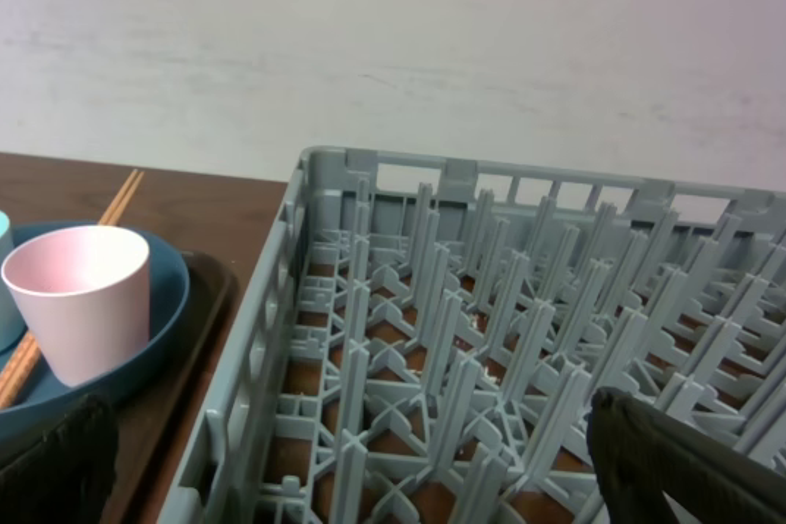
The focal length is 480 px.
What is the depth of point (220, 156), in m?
0.60
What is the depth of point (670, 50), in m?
0.49
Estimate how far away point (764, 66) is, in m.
0.49
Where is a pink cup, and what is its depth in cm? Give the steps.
Position in the image: (76, 273)
Edges: (59, 231), (126, 360)
Size in pixels = sqrt((126 - 59)^2 + (360 - 231)^2) = 145 px
True size ≈ 9.0 cm
Depth = focal length * true size / size in pixels = 480 * 9.0 / 145 = 29.8 cm
